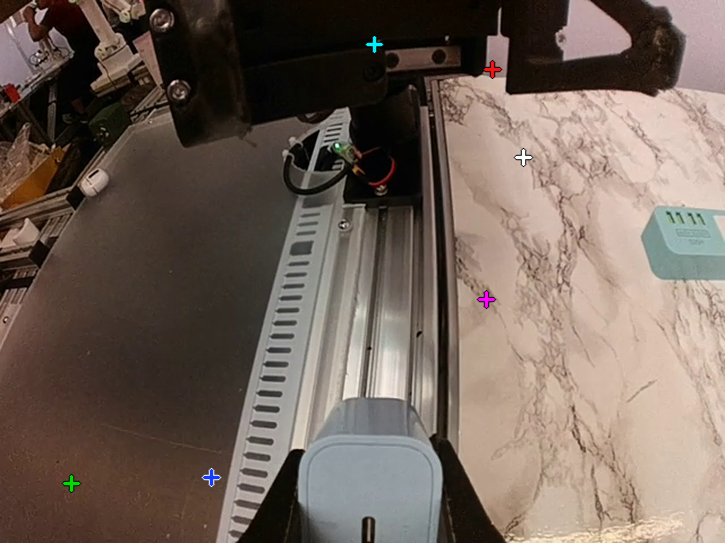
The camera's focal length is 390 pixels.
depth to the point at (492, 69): 0.479 m
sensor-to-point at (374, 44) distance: 0.117 m
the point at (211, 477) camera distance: 0.219 m
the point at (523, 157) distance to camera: 0.341 m
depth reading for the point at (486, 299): 0.260 m
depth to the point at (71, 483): 0.226 m
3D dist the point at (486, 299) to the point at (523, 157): 0.168 m
